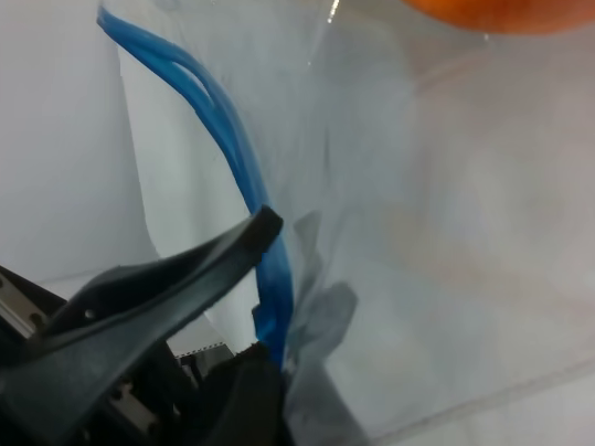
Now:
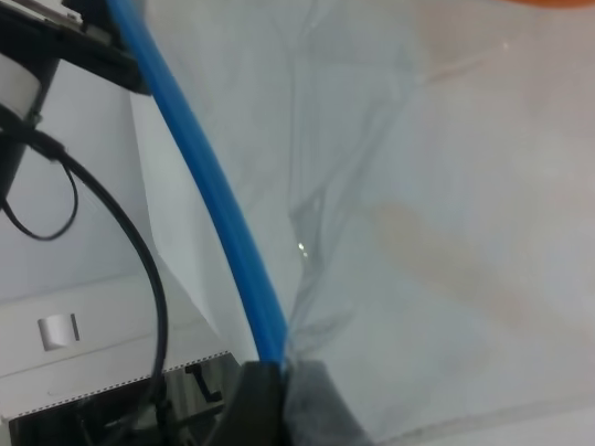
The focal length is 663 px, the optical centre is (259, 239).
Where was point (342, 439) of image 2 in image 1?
on the gripper
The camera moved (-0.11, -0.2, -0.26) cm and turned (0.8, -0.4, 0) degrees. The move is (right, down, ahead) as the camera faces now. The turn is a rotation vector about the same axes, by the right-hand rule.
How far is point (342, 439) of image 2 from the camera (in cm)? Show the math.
Match in image 1: it moves with the camera, so can't triangulate
Estimated depth ≈ 9.0 cm
